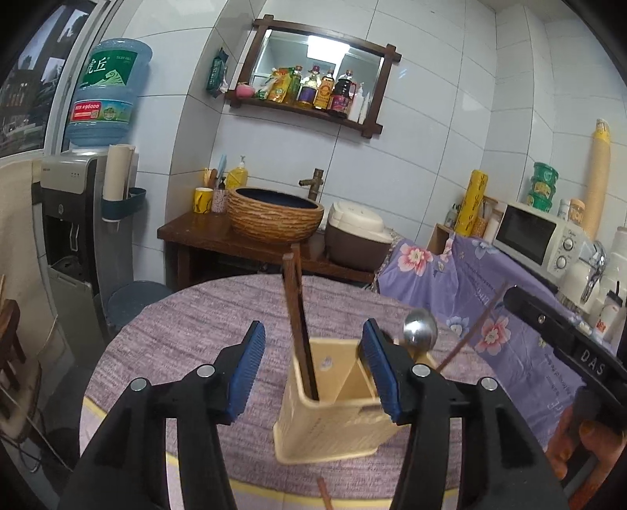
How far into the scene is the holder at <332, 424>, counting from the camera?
6.5 in.

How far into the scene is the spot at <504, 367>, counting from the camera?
22.2 in.

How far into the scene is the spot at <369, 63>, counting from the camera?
35.6 in.

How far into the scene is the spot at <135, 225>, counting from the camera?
29.7 in.

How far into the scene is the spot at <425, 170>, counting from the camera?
45.1 in.

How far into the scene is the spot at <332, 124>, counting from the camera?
40.7 in.

